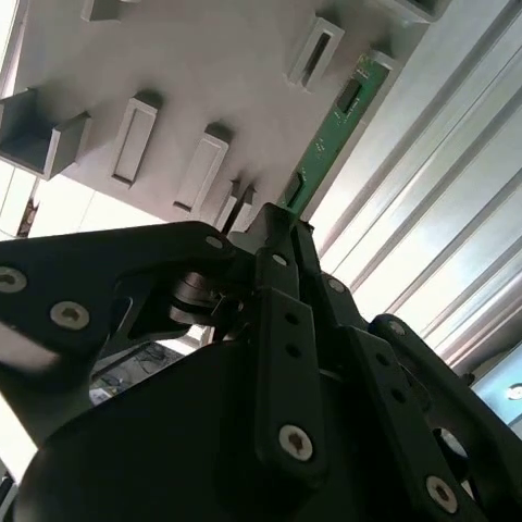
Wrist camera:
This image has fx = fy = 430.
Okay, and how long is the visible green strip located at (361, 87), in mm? Roughly 63 mm at its longest.
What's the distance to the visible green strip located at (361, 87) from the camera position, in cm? It's roughly 15.9 cm from the lens.
